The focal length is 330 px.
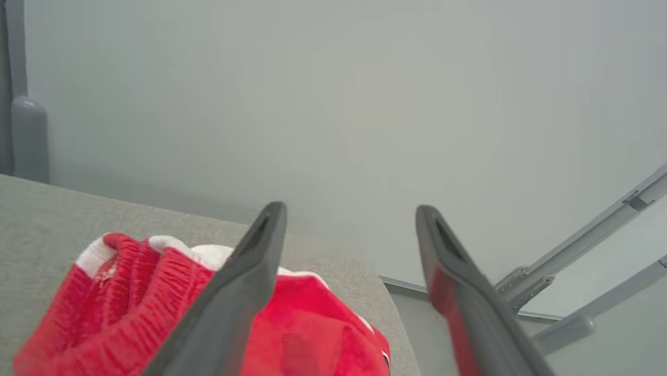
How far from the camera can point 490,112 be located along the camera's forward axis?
0.49 m

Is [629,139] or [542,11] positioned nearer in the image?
[542,11]

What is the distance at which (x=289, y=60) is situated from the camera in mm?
421

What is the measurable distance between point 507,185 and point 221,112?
509mm

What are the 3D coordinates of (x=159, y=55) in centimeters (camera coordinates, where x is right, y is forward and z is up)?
(-20.6, 40.0, 15.7)

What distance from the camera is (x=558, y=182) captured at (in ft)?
1.91

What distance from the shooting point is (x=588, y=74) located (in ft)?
1.42

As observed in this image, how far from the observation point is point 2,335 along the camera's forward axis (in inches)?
6.16

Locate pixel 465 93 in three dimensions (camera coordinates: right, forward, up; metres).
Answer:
(0.194, 0.471, 0.139)

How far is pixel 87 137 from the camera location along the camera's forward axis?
462 mm

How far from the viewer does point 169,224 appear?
0.26 metres

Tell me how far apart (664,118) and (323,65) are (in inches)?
22.08

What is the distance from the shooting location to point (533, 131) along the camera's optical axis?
1.652 ft

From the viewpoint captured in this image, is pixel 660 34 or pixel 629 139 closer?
pixel 660 34

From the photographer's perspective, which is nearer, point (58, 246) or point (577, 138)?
point (58, 246)

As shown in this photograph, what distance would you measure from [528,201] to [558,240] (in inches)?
6.24

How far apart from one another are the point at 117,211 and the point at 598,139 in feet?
2.18
